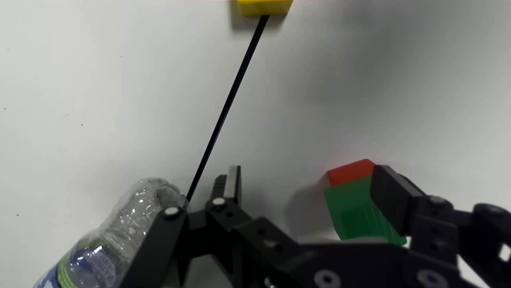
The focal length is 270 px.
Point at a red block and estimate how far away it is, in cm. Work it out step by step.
Pixel: (346, 173)
Endpoints: (329, 179), (375, 164)
Apparent span = sqrt((375 - 329)**2 + (179 - 164)**2) = 48 px
Real span ~ 5.2 cm
Distance from the camera = focal length * real span / apparent span = 270 * 5.2 / 48 = 29.2 cm
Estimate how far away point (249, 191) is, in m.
0.33
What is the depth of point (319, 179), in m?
0.33
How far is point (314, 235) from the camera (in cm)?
34.4
